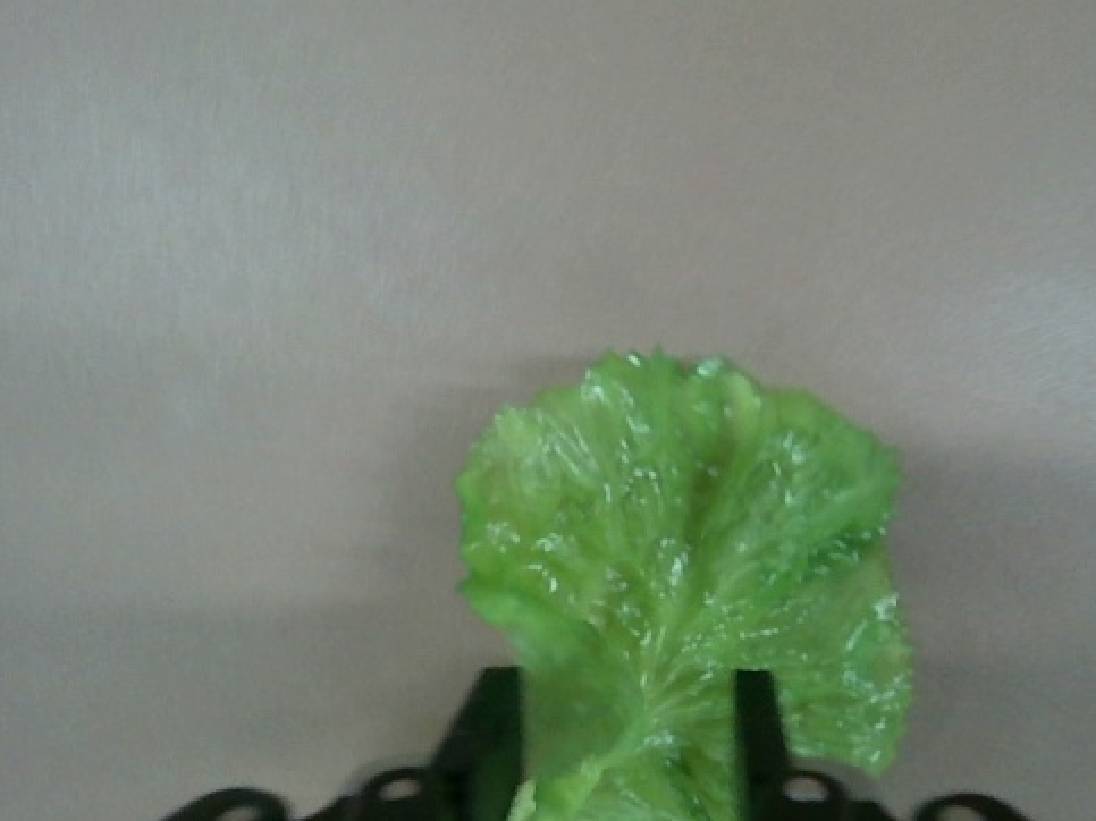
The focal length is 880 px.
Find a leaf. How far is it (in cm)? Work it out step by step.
Pixel: (695, 525)
Opposite edges: (514, 650), (911, 660)
Size in pixels = √((911 - 514)² + (660 - 650)²) = 397 px
Physical size ≈ 9.1 cm
Depth = focal length · physical size / size in pixels = 880 · 9.1 / 397 = 20.2 cm
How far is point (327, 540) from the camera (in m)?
0.209
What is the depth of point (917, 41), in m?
0.218
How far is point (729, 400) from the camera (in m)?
0.196
